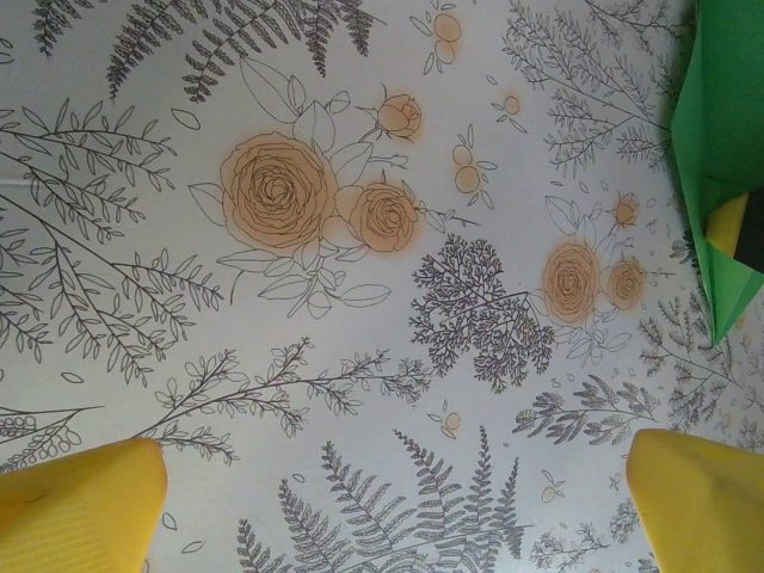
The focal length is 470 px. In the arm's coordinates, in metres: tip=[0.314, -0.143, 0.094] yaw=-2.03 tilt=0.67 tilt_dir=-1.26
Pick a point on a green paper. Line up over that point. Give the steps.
Green paper: pixel (718, 125)
Going straight down, the gripper lands at: (283, 385)
Error right in the image ≈ 0.252 m
Error up in the image ≈ 0.124 m
Image right, in the arm's axes = (cos(yaw), sin(yaw)) = (cos(-2.03), sin(-2.03)) = (-0.443, -0.896)
Image up, in the arm's axes = (-sin(yaw), cos(yaw)) = (0.896, -0.443)
Move = error right × image right + error up × image up = 0.252 × (-0.443, -0.896) + 0.124 × (0.896, -0.443) = (-0.001, -0.281) m
New position = tip + move = (0.314, -0.143) + (-0.001, -0.281) = (0.313, -0.424) m
Distance to move = √((-0.001)² + (-0.281)²) = 0.281 m
Lined up before moving (within 0.02 m)? 0.281 ≥ 0.02, so no
